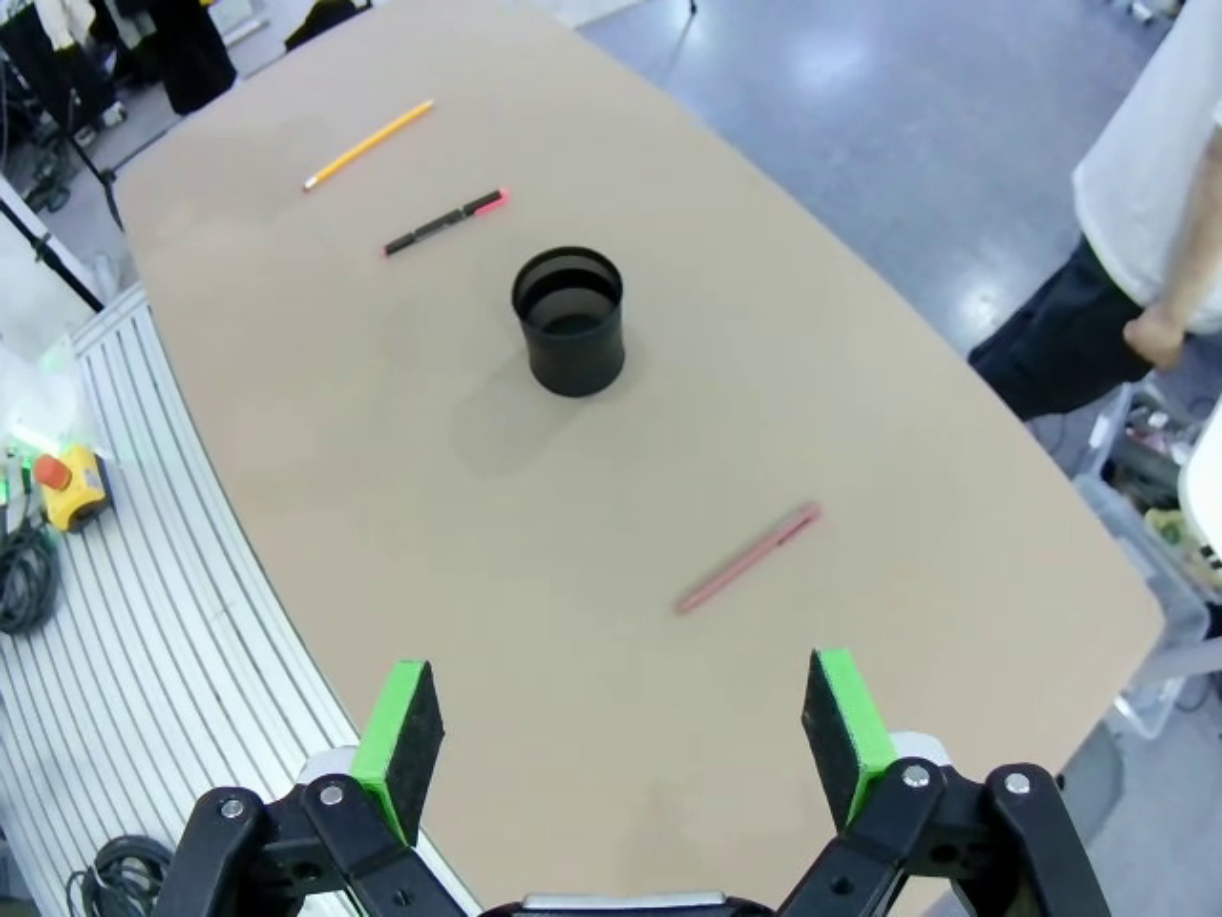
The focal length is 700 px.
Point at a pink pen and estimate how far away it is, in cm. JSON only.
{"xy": [808, 511], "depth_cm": 53.5}
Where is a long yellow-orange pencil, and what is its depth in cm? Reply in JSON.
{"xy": [371, 142], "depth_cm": 68.9}
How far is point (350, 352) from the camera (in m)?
0.60
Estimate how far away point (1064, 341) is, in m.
0.93
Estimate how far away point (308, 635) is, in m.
0.52
